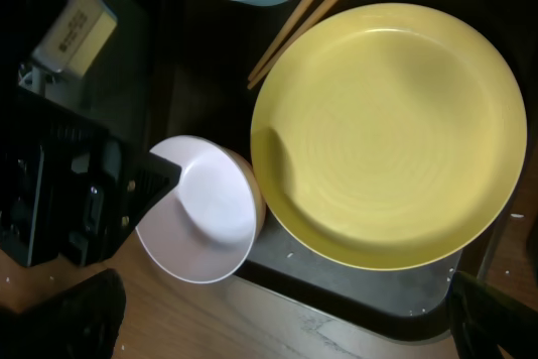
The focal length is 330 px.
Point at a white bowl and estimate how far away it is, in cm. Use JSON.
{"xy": [197, 230], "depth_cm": 31.1}
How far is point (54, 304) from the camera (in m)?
0.070
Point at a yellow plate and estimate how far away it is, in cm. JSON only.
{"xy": [388, 131], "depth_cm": 24.2}
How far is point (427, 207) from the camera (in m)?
0.238
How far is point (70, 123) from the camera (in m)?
0.151
